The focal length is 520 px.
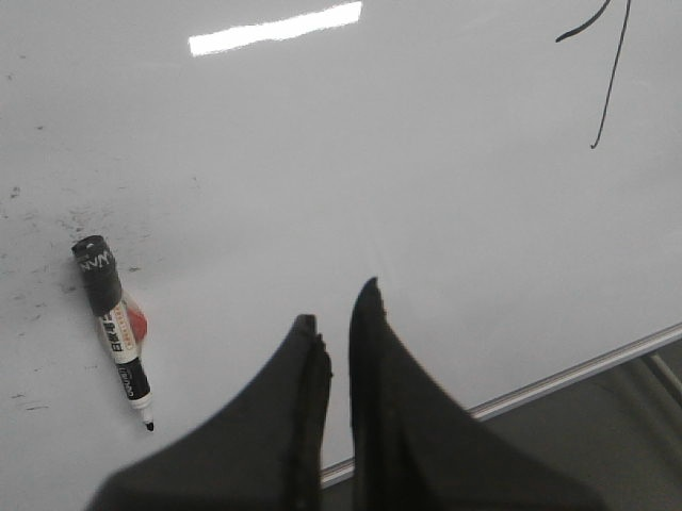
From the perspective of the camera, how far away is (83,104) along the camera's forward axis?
30.5 cm

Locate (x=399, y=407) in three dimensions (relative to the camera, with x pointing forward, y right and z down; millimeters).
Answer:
(79, 9, 26)

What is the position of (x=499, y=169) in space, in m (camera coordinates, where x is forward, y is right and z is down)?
(0.409, 0.123, -0.049)

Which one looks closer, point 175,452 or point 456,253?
point 175,452

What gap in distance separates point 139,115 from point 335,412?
0.27m

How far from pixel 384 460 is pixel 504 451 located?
20 millimetres

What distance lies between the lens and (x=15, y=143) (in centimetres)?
30.0

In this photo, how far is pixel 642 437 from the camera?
1.17m

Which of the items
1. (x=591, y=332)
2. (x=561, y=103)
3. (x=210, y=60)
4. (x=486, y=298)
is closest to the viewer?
(x=210, y=60)

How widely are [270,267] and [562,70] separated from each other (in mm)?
264

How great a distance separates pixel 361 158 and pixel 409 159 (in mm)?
38

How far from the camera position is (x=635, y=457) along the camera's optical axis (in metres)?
1.14

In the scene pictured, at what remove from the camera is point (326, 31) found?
0.34 meters

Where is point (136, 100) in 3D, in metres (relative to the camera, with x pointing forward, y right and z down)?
(0.313, -0.122, -0.078)

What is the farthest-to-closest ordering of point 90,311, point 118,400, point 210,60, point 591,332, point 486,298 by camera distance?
point 591,332
point 486,298
point 118,400
point 90,311
point 210,60

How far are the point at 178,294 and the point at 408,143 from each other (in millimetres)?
193

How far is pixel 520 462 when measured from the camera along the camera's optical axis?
6.3 centimetres

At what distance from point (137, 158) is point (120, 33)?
71mm

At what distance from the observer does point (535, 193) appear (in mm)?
426

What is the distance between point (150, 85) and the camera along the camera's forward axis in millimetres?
312

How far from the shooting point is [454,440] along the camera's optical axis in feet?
0.23

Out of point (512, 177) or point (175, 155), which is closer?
point (175, 155)

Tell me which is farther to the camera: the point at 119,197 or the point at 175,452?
the point at 119,197
